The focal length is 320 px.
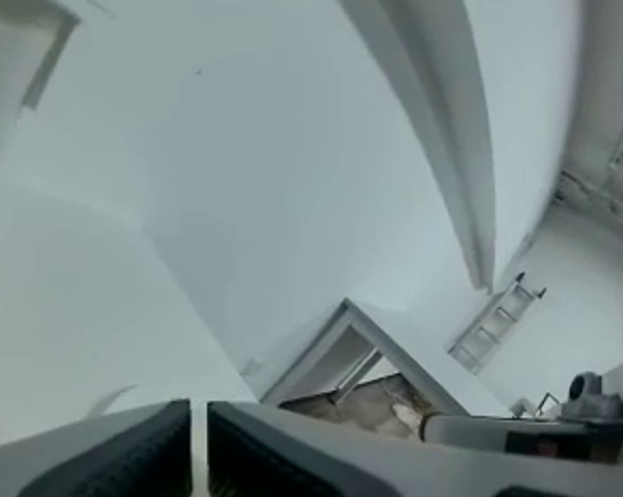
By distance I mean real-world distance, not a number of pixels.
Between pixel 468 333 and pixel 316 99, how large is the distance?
4426 millimetres

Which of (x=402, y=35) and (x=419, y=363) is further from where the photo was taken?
(x=419, y=363)

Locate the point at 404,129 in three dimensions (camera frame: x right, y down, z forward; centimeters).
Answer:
(27.6, -33.6, 92.9)

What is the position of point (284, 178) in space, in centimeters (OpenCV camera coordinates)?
(-5.4, -15.4, 70.1)

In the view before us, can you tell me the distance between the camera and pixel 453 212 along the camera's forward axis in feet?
5.422

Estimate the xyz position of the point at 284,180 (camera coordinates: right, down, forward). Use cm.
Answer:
(-5.5, -15.0, 70.6)

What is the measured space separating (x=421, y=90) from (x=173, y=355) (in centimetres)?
93.3

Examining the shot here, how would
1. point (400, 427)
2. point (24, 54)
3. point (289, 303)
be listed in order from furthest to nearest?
1. point (400, 427)
2. point (289, 303)
3. point (24, 54)

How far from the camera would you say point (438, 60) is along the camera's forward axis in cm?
81.4

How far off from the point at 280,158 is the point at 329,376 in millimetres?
1497

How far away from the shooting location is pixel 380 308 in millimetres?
1646

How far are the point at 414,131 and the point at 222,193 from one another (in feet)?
2.172

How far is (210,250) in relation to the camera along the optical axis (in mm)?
665

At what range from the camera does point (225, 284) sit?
2.503ft

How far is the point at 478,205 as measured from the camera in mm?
1698

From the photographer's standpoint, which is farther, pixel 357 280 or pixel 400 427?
pixel 400 427

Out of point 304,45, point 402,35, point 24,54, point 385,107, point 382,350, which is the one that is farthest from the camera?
point 382,350

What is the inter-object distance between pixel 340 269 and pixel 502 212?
1.166 metres

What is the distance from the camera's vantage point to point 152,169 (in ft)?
1.540

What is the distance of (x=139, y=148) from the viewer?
17.08 inches

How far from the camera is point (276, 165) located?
0.663 m

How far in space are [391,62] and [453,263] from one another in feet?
5.819
